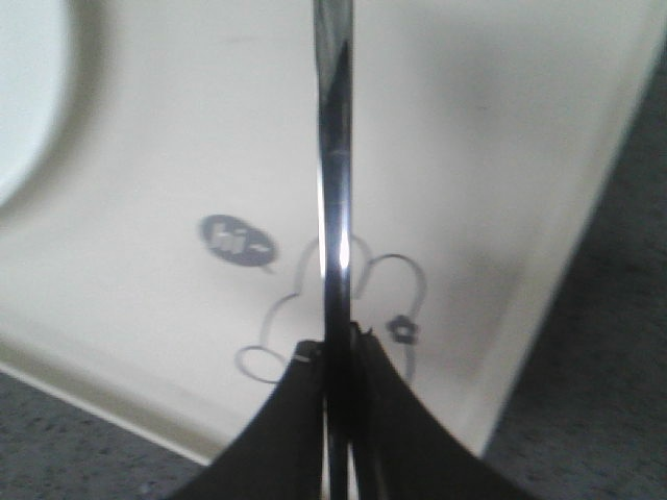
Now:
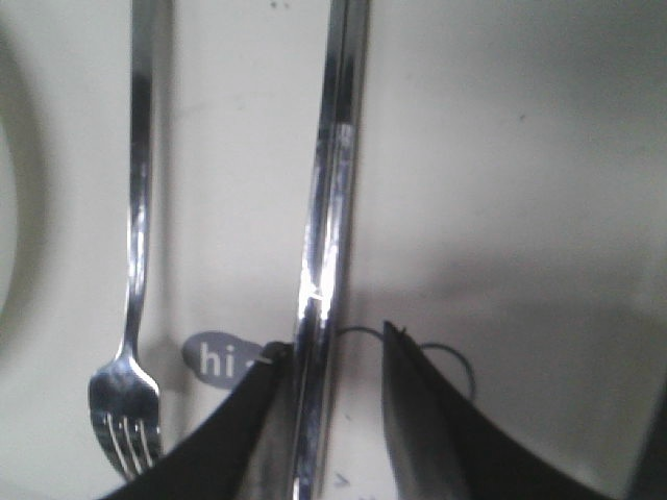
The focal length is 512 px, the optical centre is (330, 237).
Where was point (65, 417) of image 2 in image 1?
[80, 260]
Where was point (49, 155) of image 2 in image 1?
[121, 40]
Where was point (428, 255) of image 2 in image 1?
[408, 190]
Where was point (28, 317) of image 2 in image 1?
[66, 170]
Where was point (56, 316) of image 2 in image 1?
[93, 174]
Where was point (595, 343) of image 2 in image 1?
[503, 271]
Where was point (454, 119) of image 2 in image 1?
[450, 97]
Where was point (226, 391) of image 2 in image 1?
[229, 262]
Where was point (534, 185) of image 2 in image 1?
[490, 156]
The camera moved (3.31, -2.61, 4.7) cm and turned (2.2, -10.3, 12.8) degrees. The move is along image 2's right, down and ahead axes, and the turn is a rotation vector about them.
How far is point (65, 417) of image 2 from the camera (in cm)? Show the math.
Match in image 1: (80, 260)
Lens distortion: small
With the camera's turn undone = (80, 260) rotated by (-2.2, 10.3, -12.8) degrees = (197, 319)
Parallax in x = 197 − 65 = 132 px
Pixels from centre = 197 − 330 = -133 px
Depth = (focal length × move right − pixels from centre × move ahead) ÷ parallax = (512 × 3.31 − (-133) × 4.7) ÷ 132 = (1694.72 − (-625.1)) ÷ 132 = 2319.82 ÷ 132 = 17.6 cm
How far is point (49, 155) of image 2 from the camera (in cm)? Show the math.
Match in image 1: (121, 40)
Lens distortion: small
With the camera's turn undone = (121, 40) rotated by (-2.2, 10.3, -12.8) degrees = (190, 111)
Parallax in x = 190 − 49 = 141 px
Pixels from centre = 190 − 330 = -140 px
Depth = (focal length × move right − pixels from centre × move ahead) ÷ parallax = (512 × 3.31 − (-140) × 4.7) ÷ 141 = (1694.72 − (-658)) ÷ 141 = 2352.72 ÷ 141 = 16.7 cm
